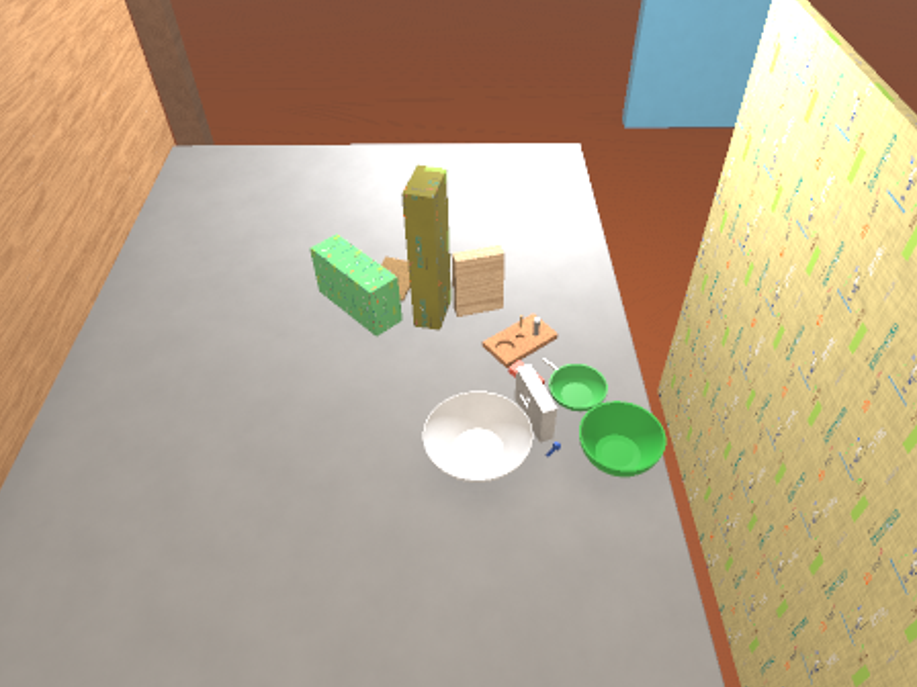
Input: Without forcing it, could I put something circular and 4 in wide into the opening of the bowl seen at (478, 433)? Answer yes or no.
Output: yes
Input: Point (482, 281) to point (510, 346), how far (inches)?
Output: 4
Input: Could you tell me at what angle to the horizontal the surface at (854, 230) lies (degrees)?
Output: 90
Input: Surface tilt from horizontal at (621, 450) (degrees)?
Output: 1
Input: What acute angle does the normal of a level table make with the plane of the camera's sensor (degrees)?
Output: 46
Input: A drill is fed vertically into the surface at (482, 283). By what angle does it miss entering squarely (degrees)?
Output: 90
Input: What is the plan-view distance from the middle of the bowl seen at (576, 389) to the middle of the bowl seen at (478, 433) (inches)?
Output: 7
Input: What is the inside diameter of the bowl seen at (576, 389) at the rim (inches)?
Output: 3
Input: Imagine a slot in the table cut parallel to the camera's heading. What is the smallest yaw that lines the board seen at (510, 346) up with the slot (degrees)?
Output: 54
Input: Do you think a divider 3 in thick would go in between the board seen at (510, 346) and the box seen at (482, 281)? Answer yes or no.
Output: no
